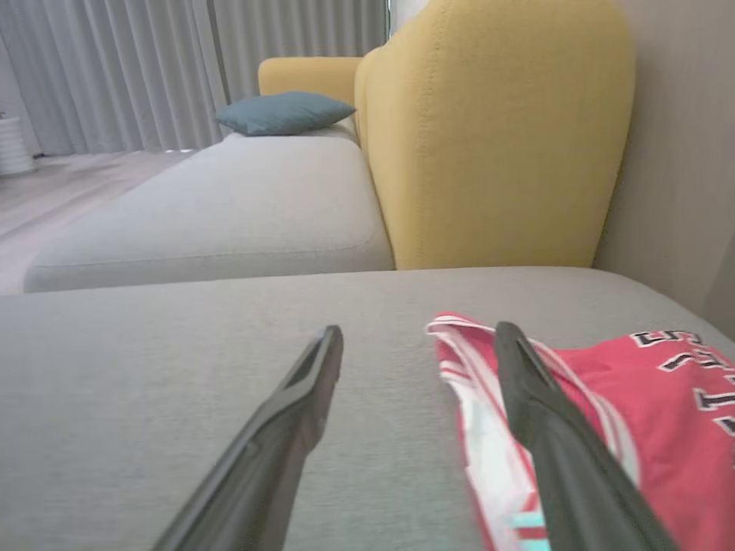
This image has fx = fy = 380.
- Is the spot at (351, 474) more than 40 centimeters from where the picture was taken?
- no
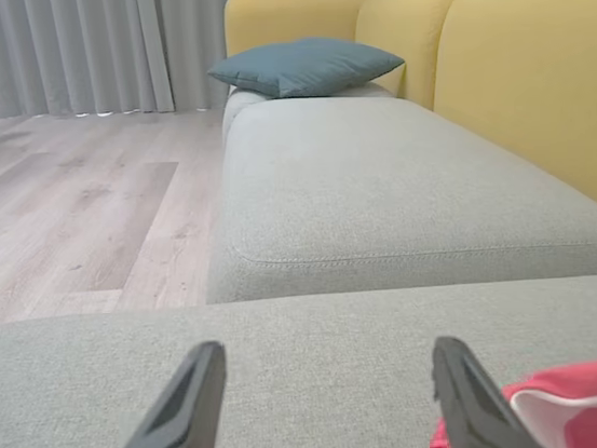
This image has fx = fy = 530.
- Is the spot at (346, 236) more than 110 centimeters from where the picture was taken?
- no
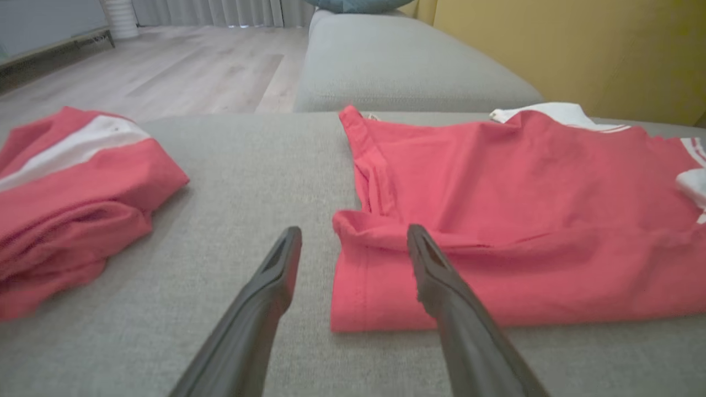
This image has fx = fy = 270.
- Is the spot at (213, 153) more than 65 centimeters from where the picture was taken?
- no
